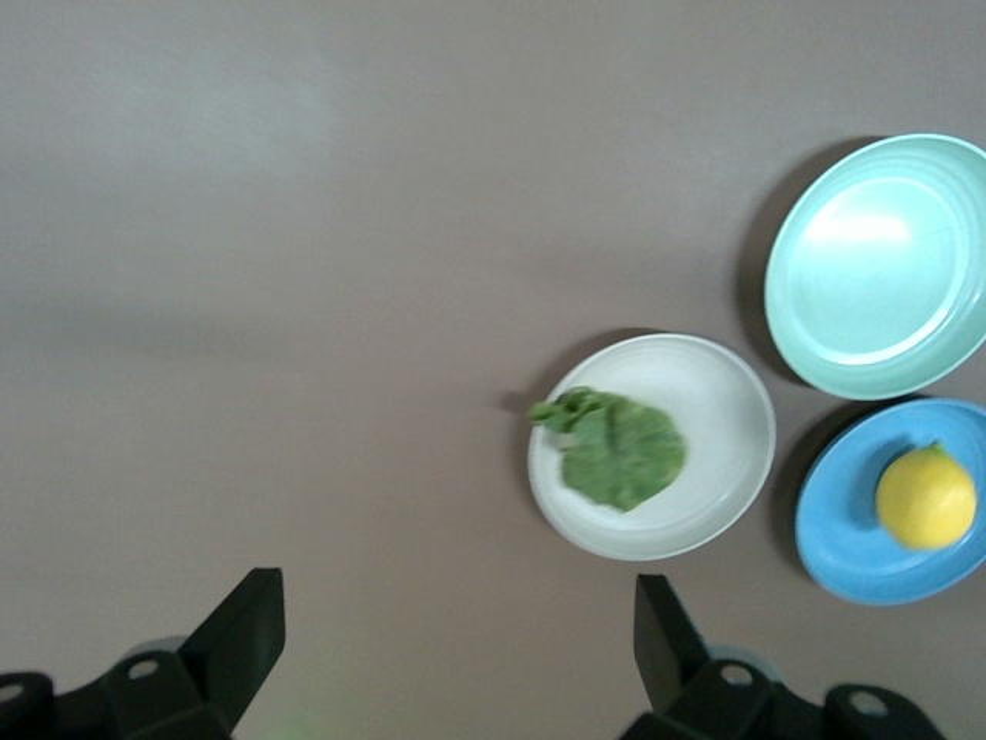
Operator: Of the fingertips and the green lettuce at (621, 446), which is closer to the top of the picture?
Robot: the green lettuce at (621, 446)
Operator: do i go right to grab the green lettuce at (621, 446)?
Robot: yes
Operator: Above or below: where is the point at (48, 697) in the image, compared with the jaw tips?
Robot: below
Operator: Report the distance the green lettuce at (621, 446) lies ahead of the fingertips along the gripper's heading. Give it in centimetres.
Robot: 32.5
